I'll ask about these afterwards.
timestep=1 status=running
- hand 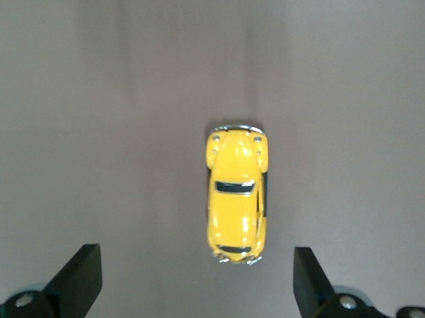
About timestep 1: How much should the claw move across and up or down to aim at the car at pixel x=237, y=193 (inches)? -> right 0.9 in; up 0.3 in
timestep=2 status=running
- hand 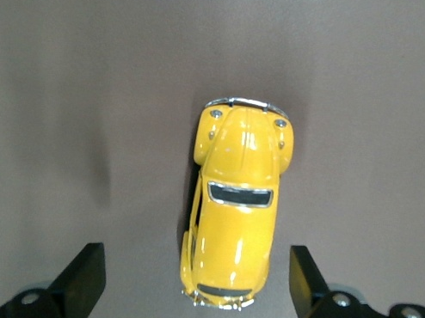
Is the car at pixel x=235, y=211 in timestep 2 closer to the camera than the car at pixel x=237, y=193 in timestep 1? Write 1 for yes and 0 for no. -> 1
